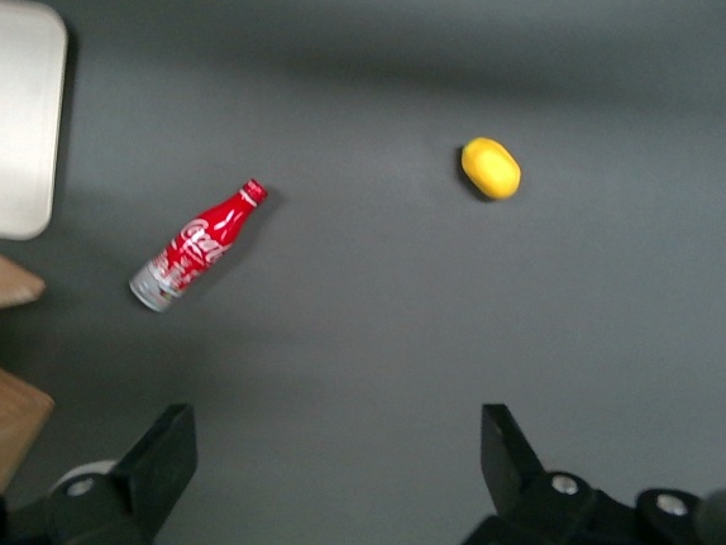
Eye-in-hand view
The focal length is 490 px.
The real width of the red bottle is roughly 5.3 centimetres.
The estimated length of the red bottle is 19.9 centimetres.
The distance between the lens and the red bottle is 55.6 centimetres.
